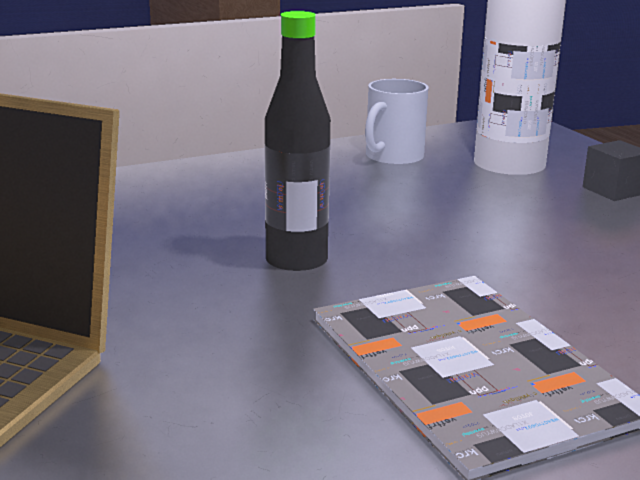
Tell me which of the bottle at (297, 154) and the cube at (613, 170) is more distant from the lens.
a: the bottle
b: the cube
Answer: b
Based on this photo, what's the distance between the bottle at (297, 154) and the mug at (396, 120)?
a: 0.179m
b: 0.096m
c: 0.622m
d: 0.333m
Answer: d
Camera-to-pixel (456, 403) range?
a: 0.665m
b: 1.408m
Answer: a
Work out how far pixel (456, 403) is from the cube at (613, 170).
a: 0.739m
b: 0.489m
c: 0.324m
d: 0.215m
Answer: b
